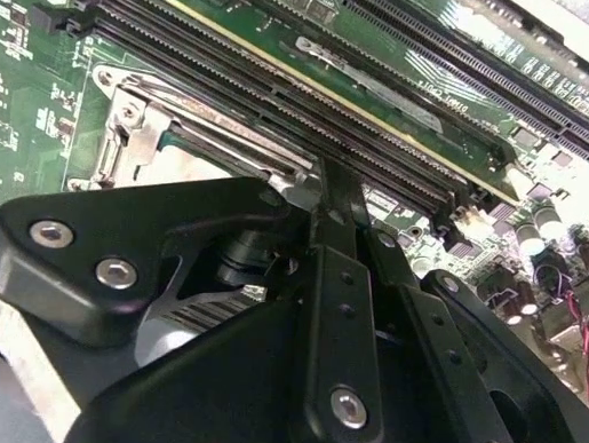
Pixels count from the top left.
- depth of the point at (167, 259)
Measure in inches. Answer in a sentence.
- Seen from the camera, the point at (167, 259) lies at a depth of 3.6 in.
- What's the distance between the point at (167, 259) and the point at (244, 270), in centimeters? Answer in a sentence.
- The point at (167, 259) and the point at (244, 270) are 2.5 cm apart.
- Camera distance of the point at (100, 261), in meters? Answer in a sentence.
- The point at (100, 261) sits 0.073 m from the camera.
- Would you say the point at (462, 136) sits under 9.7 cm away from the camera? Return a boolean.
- False
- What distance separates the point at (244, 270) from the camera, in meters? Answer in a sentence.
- The point at (244, 270) sits 0.113 m from the camera.
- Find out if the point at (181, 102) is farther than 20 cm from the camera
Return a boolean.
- False
